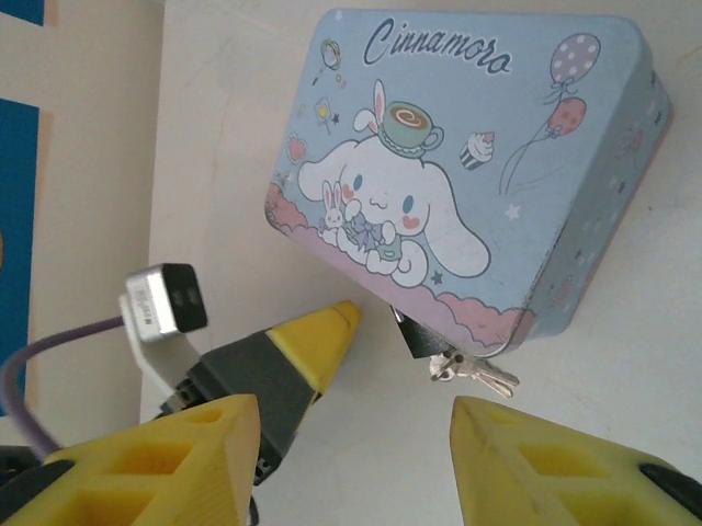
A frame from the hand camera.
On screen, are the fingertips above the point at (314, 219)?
no
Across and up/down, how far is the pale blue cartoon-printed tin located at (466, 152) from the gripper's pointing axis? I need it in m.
0.046 to the right / 0.034 up
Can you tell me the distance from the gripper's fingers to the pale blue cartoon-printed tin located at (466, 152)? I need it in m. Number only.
0.124
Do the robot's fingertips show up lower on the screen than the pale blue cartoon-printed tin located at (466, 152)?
yes
